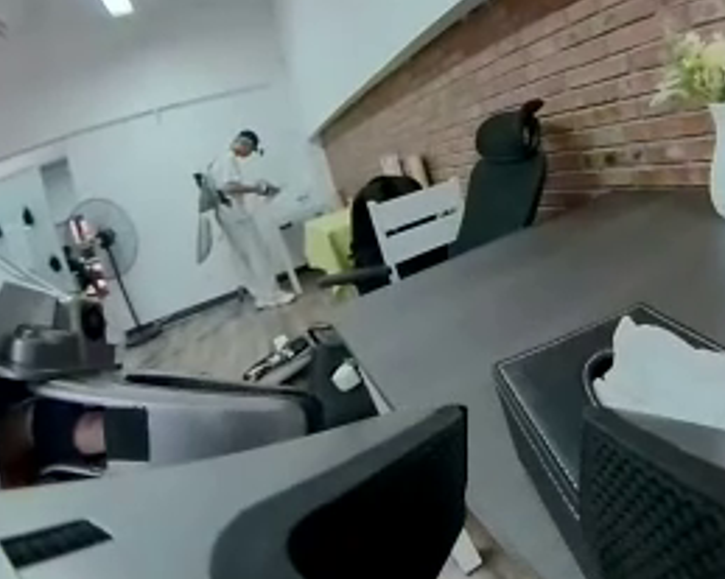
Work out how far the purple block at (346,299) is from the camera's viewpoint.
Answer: The camera can't see the purple block from here.
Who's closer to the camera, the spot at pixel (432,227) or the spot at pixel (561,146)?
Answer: the spot at pixel (561,146)
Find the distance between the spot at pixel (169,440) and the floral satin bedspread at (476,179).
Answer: I can't find the floral satin bedspread in this picture.
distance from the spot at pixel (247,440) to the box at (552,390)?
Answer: 16.0 centimeters
